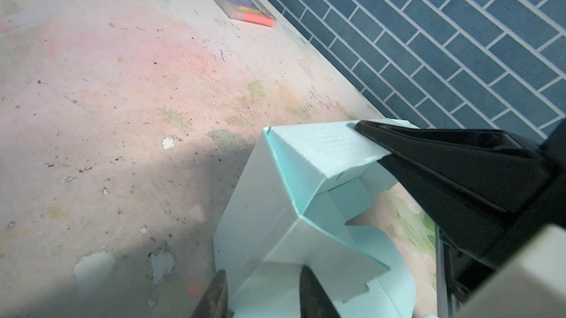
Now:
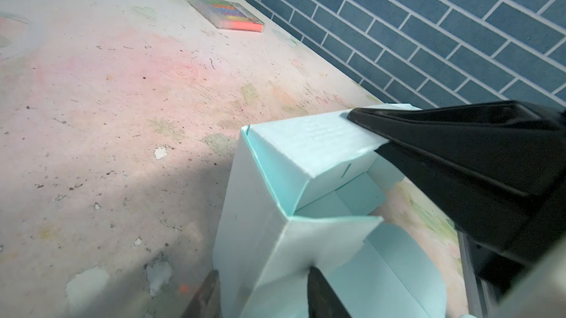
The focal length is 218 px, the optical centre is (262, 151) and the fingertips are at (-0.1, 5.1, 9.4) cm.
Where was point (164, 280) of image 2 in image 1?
[166, 269]
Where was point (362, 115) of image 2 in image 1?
[368, 127]
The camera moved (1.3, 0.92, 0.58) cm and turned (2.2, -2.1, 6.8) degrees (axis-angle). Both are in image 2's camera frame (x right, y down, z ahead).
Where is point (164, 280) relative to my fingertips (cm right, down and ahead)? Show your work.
In image 1: (166, 269)
Lens distortion: small
Without the rotation = (166, 269) rotated by (-2.2, 2.1, -6.8) degrees = (188, 289)
Shift in x = 188 - 164 = 24 px
Pixels from centre = 188 - 262 = -74 px
Depth = (focal length * move right - pixels from centre * move ahead) / shift = (218 * 1.3 - (-74) * 0.58) / 24 = (283.4 - (-42.92)) / 24 = 326.32 / 24 = 13.6 cm
Right of the camera ≈ -6.1 cm
Down from the camera ≈ 7.4 cm
From the fingertips = (right, down, depth) - fingertips = (-6.1, 7.4, 13.6) - (-0.1, 5.1, 9.4) = (-6.0, 2.3, 4.2) cm
Between the fingers? no
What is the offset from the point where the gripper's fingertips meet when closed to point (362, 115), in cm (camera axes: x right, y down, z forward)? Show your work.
In image 1: (368, 127)
Lens distortion: small, but non-square pixels can throw off triangulation
Depth by eye ≈ 12.2 cm
Right of the camera = (x - centre x) * depth / focal length = (362 - 262) * 12.2 / 218 = 5.6 cm
Down from the camera = (y - centre y) * depth / focal length = (115 - 151) * 12.2 / 218 = -2.0 cm
From the fingertips = (right, down, depth) - fingertips = (5.6, -2.0, 12.2) - (-0.1, 5.1, 9.4) = (5.7, -7.1, 2.8) cm
Between the fingers? no
